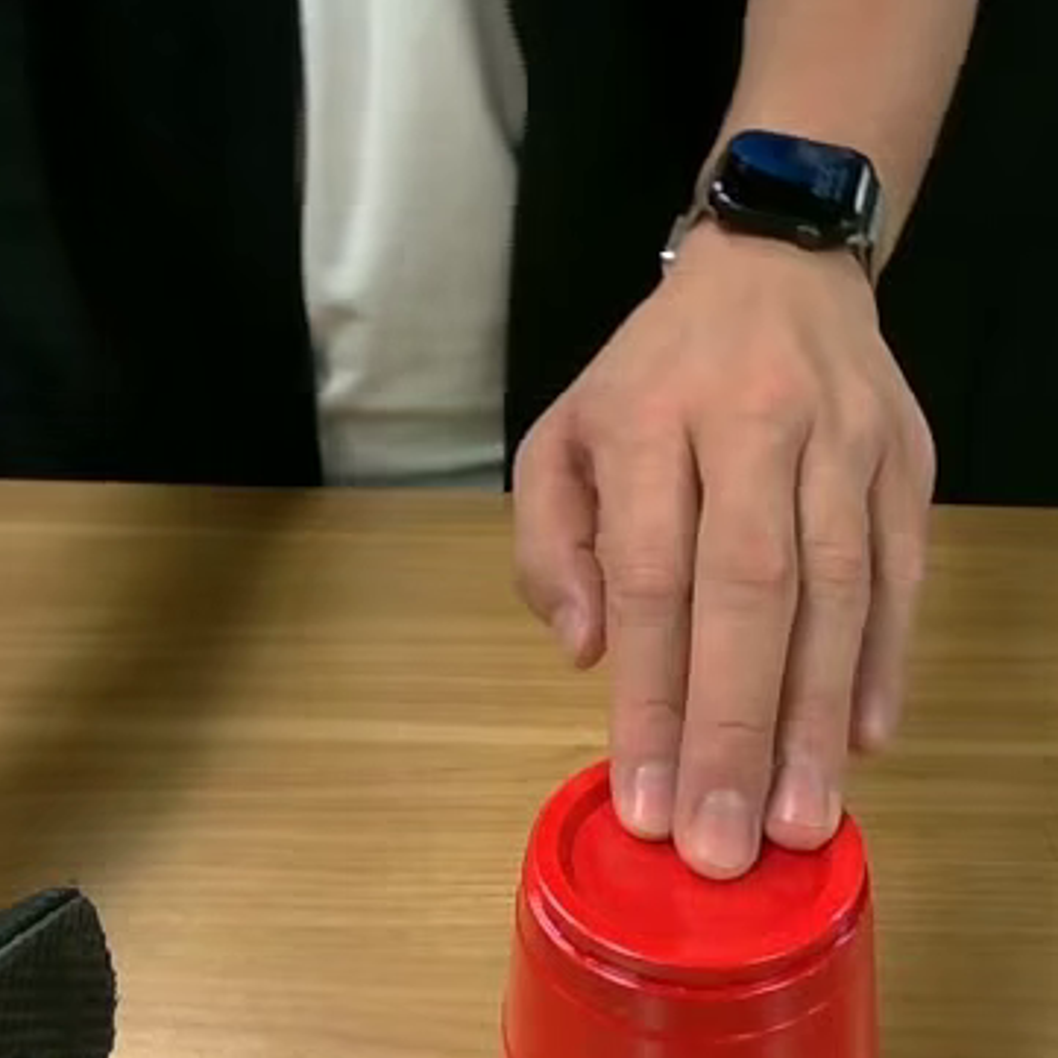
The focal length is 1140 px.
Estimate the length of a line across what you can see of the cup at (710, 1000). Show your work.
True span ~ 6.6 cm
Edge pixels: (505, 1000), (874, 1000)
Span in pixels = 874 - 505 = 369 px
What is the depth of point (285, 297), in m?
0.612
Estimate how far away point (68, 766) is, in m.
0.413
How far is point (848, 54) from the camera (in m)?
0.357
